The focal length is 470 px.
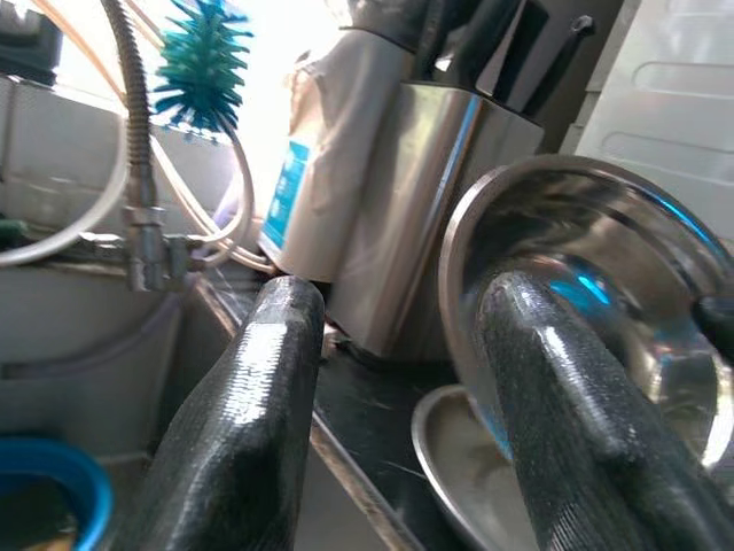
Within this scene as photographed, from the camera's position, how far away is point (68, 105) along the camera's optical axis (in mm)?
383

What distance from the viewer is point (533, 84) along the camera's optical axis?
0.38 m

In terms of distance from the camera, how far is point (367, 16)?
39.3cm

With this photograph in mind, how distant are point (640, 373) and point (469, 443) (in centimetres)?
12.0

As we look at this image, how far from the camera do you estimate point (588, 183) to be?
202mm

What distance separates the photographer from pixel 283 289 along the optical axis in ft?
0.29

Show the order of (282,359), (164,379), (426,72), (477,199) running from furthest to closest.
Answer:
(164,379) → (426,72) → (477,199) → (282,359)

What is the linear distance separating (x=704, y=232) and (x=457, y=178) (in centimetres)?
18.1

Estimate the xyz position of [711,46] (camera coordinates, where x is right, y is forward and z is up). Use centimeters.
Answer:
(35.3, 46.6, 23.2)

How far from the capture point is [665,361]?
20.0 centimetres

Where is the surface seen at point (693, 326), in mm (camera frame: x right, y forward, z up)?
(142, 198, -25)

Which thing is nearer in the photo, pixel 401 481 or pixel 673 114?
pixel 401 481

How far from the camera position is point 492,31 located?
33.2cm

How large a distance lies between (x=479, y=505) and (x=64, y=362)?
0.38 meters

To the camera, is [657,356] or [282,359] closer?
[282,359]

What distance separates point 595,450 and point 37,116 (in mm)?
461

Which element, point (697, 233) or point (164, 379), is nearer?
point (697, 233)

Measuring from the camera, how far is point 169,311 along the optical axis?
1.472 feet

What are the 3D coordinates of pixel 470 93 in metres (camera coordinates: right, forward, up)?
(0.074, 0.336, 0.132)

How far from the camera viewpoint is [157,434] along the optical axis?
47.2cm

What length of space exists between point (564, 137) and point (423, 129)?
0.30 m

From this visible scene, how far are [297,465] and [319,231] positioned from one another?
1.164 feet

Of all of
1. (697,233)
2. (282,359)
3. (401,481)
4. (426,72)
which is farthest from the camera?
(426,72)
